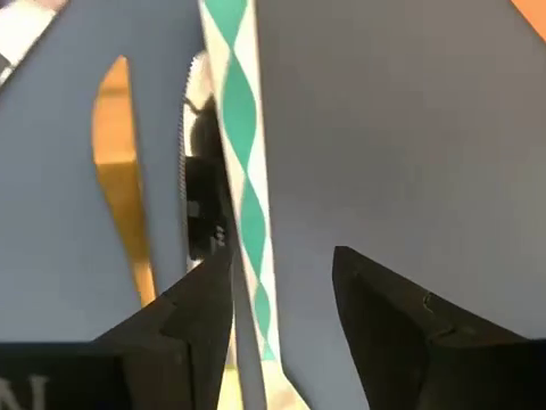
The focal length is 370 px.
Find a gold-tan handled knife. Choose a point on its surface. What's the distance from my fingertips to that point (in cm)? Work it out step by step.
Where the fingertips would meet: pixel (292, 264), depth ≈ 10.9 cm
Gold-tan handled knife: pixel (123, 181), depth ≈ 12.7 cm
Ahead = object depth - fingertip depth = 12.7 - 10.9 = 1.8 cm
Right of the fingertips ≈ -5.6 cm
Down from the fingertips ≈ -2.5 cm
Total distance = √(ahead² + right² + down²) = √(1.8² + (-5.6)² + (-2.5)²) = 6.4 cm
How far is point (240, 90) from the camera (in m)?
0.113
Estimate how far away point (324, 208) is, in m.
0.133
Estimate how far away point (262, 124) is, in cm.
11.8
